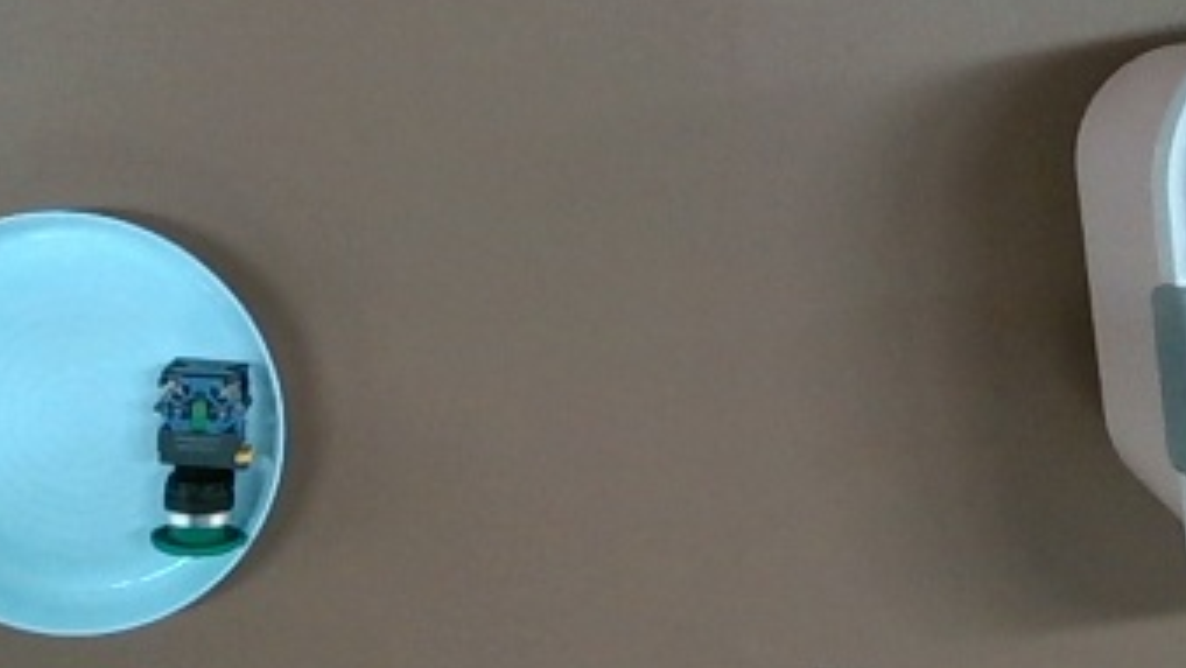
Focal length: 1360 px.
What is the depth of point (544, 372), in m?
0.584
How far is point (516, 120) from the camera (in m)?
0.571
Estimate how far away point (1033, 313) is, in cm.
58.0
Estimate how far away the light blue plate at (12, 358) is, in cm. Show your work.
Actual span ≈ 18.1 cm
Edge pixels: (66, 215), (66, 634)
Span in pixels = 634 − 215 = 419 px
Depth = focal length × actual span / span in pixels = 1360 × 18.1 / 419 = 58.7 cm
